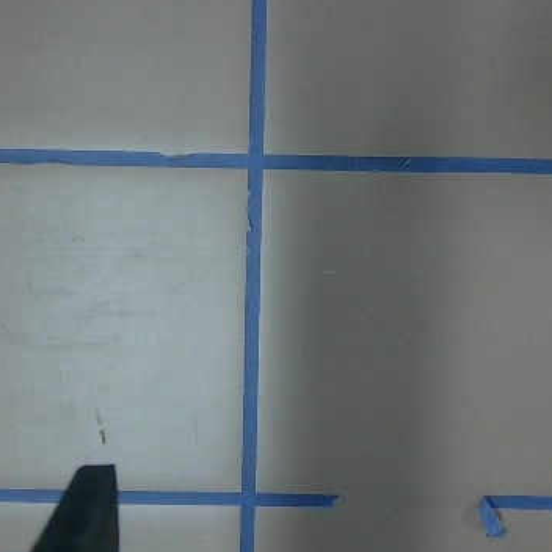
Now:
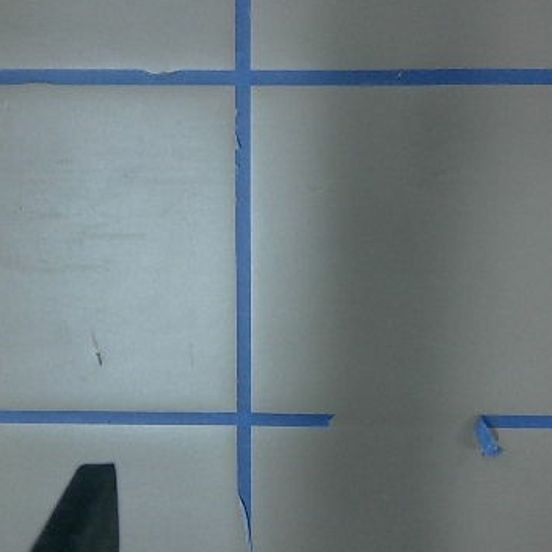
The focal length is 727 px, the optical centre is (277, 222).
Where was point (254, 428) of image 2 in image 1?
[258, 509]
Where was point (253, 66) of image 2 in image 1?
[266, 151]
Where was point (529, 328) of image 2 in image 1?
[531, 409]
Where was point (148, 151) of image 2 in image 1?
[160, 230]
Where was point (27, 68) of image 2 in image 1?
[43, 147]
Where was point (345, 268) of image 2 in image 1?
[352, 349]
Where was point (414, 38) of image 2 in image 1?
[422, 127]
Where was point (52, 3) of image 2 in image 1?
[71, 86]
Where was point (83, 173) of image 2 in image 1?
[95, 251]
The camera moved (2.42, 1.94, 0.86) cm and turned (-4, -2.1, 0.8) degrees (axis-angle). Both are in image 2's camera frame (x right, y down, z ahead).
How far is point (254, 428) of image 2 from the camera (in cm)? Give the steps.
In image 1: (258, 509)
Lens distortion: small
Corrected for the turn = (258, 509) rotated by (4, 2.1, -0.8) degrees = (288, 452)
Disparity in x = 288 − 254 = 34 px
Pixels from centre = 288 − 277 = 11 px
Depth = (focal length × move right − pixels from centre × move ahead) / disparity = (727 × 2.42 − 11 × 0.86) / 34 = (1759.34 − 9.46) / 34 = 1749.88 / 34 = 51.5 cm
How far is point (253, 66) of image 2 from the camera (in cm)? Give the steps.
In image 1: (266, 151)
Lens distortion: small
Corrected for the turn = (266, 151) rotated by (4, 2.1, -0.8) degrees = (291, 99)
Disparity in x = 291 − 253 = 38 px
Pixels from centre = 291 − 277 = 14 px
Depth = (focal length × move right − pixels from centre × move ahead) / disparity = (727 × 2.42 − 14 × 0.86) / 38 = (1759.34 − 12.04) / 38 = 1747.3 / 38 = 46.0 cm
